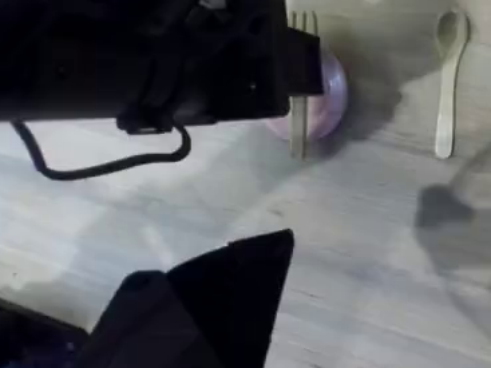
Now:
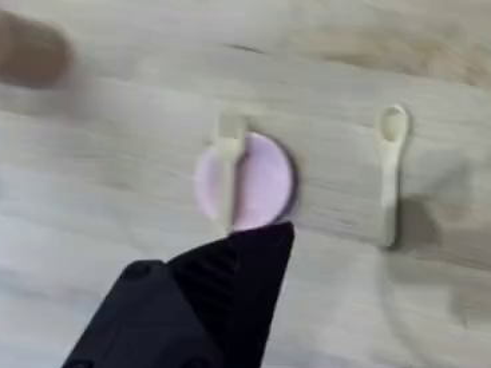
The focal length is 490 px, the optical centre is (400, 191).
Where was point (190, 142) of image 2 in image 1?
hidden
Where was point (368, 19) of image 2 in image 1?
out of view
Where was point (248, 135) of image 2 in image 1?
hidden
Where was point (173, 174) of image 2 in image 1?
hidden
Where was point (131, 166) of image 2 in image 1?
hidden
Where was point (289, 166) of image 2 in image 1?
[345, 76]
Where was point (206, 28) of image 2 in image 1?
out of view
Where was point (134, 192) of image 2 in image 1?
hidden
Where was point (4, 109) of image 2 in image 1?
hidden
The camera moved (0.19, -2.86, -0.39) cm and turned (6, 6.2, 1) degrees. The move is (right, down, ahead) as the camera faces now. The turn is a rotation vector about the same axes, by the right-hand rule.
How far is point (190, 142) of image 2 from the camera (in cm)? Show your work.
Same point in image 1: hidden, so can't triangulate
Depth ≈ 40.9 cm
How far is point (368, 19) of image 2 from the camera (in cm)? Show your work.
Same point in image 1: out of view, so can't triangulate
Depth ≈ 38.6 cm
